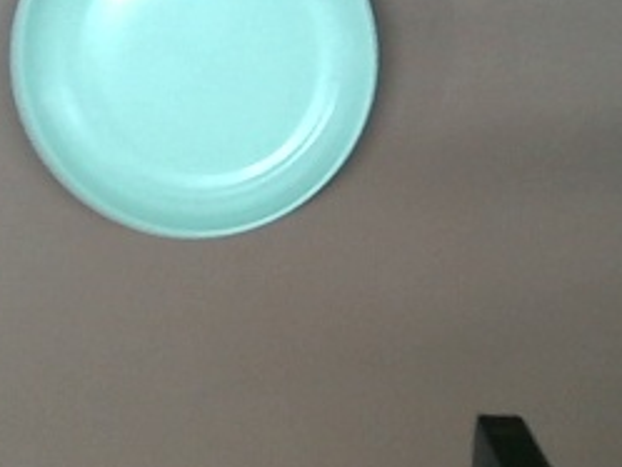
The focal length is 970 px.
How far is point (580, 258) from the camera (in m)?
0.578
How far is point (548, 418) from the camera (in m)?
0.594
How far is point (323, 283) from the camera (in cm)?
58.2
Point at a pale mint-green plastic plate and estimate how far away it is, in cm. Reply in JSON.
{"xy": [196, 23], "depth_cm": 55.5}
